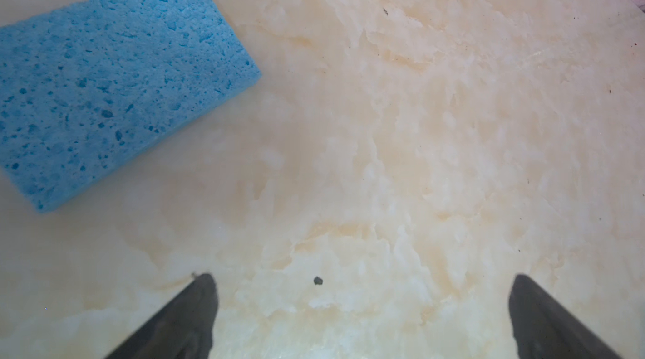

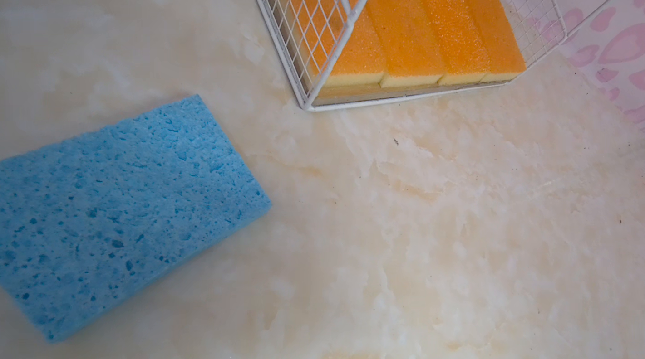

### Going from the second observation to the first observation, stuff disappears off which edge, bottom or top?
top

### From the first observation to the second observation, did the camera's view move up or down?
up

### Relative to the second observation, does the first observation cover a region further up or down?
down

